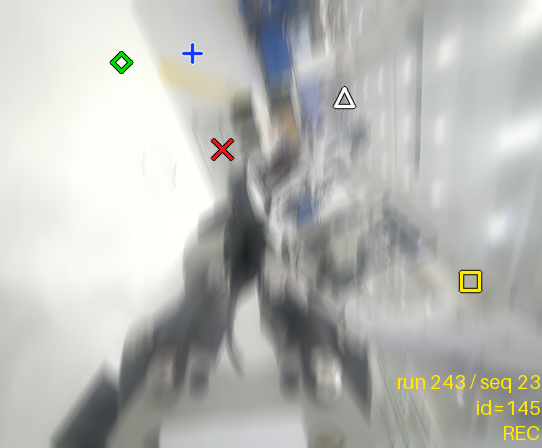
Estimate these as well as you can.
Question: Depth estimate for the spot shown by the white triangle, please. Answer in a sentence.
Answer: Measured from the camera, the spot shown by the white triangle is 7.17 m away.

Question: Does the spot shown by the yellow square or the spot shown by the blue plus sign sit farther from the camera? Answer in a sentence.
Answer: Of the pair the spot shown by the yellow square and the spot shown by the blue plus sign, the one farther out is the spot shown by the yellow square.

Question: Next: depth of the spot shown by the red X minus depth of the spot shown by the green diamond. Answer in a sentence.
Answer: The spot shown by the red X is more remote from the camera than the spot shown by the green diamond by 2.10 m.

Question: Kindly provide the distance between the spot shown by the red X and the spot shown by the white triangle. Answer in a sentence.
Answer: The distance separating the spot shown by the red X and the spot shown by the white triangle is roughly 6.39 m.

